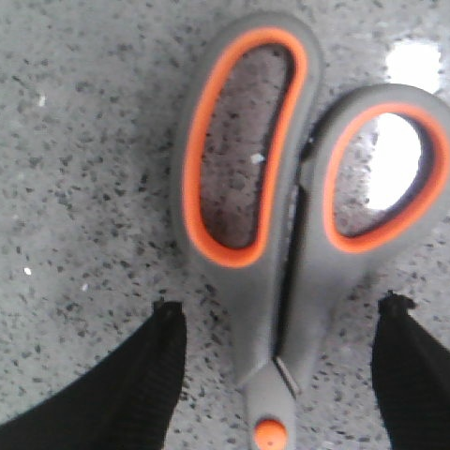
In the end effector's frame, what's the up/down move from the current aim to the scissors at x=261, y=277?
up: 0.7 centimetres
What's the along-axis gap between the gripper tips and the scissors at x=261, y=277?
1.9 centimetres
